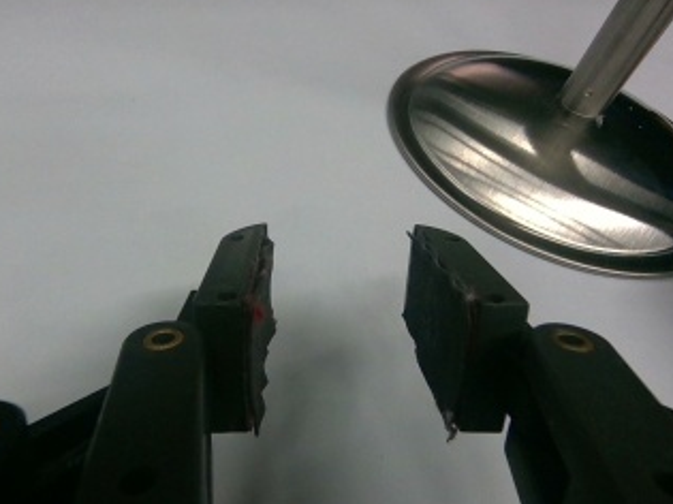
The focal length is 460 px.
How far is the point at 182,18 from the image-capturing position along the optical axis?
0.228 meters

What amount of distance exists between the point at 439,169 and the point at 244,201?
0.075 metres

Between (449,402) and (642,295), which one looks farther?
(642,295)

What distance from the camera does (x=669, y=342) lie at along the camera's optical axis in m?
0.150

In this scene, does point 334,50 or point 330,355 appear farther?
point 334,50

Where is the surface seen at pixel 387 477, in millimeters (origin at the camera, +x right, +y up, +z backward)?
(12, -52, -108)

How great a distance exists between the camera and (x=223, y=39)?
221 millimetres

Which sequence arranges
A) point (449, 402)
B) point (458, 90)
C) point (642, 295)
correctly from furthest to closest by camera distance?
point (458, 90), point (642, 295), point (449, 402)

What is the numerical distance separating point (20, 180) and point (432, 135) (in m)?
0.153

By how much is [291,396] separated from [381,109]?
0.446 feet

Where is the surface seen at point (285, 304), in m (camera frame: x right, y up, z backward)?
(-0.015, -0.015, -0.133)

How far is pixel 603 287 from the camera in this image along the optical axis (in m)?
0.160

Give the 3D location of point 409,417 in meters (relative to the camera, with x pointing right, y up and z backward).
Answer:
(0.018, -0.042, -0.118)

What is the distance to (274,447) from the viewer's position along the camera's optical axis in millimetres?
107

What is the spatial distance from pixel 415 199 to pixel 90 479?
145mm

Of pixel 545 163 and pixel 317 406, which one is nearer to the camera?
pixel 317 406

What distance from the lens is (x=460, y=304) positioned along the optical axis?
0.077 m

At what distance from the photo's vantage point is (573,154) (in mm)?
195

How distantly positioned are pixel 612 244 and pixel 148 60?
20.0cm

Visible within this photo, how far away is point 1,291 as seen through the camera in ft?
0.385

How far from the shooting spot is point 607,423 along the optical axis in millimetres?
55

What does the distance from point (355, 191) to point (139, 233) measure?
0.076 metres

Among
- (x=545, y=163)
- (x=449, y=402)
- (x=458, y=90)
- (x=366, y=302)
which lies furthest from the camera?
(x=458, y=90)
